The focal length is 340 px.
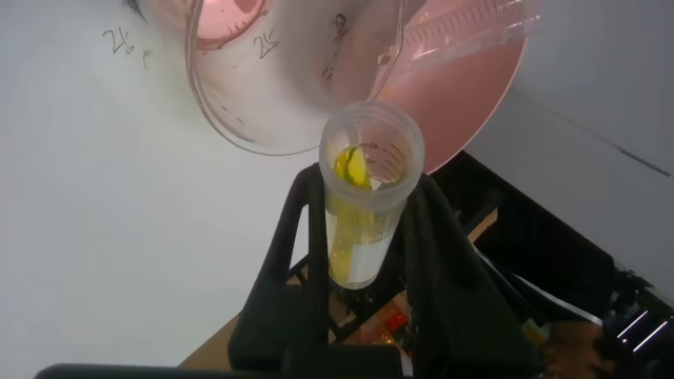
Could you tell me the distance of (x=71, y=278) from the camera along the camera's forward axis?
24.1 centimetres

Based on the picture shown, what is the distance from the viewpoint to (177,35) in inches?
7.08

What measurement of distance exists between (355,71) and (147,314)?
0.29 meters

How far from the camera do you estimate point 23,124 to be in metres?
0.17

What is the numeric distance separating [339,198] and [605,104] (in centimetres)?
33.9

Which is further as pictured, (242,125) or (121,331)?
(121,331)

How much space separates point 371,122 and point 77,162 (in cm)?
17.9

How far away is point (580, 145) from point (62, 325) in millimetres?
538

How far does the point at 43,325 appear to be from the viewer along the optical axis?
0.25 m

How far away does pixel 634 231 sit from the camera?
0.44 meters

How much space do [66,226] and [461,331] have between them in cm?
24.4

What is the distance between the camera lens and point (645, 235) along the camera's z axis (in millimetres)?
433

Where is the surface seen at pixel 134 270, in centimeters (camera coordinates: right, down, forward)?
(-15.9, 6.1, 27.0)

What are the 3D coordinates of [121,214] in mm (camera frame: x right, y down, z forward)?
(-145, 14, 231)

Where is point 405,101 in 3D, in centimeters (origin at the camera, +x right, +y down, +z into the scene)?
(6.2, -8.0, 29.6)

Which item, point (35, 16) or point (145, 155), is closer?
point (35, 16)

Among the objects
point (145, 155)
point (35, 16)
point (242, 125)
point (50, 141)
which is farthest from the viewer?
point (242, 125)

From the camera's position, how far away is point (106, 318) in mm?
287

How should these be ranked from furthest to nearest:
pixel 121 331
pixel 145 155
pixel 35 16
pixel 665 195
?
pixel 665 195
pixel 121 331
pixel 145 155
pixel 35 16

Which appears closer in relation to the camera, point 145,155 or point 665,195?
point 145,155

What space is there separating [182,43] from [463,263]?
0.18 m

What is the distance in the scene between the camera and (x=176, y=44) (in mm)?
183

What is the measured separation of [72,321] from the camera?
0.877ft
